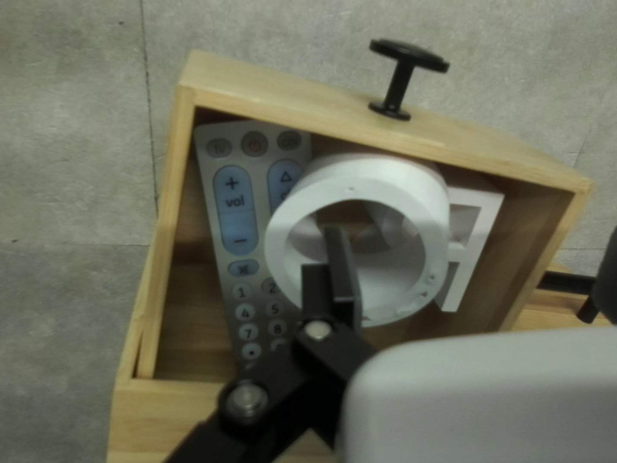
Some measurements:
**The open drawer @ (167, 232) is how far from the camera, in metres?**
0.159 m or so.

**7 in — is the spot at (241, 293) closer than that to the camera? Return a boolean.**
false

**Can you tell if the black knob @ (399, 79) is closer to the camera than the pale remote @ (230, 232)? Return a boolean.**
true

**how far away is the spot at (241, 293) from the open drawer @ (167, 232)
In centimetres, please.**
Close to 7.4 cm.

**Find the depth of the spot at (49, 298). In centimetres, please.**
Approximately 34.8 cm.

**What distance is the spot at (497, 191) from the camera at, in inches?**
The depth is 7.8 in.

